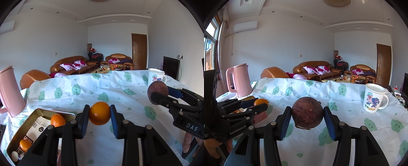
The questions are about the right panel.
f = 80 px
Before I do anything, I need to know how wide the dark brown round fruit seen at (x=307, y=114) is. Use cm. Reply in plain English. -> About 5 cm, judging by the image.
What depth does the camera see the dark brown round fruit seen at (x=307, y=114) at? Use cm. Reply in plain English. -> I'd say 10 cm.
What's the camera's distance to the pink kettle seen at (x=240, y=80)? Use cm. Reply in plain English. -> That's 37 cm.
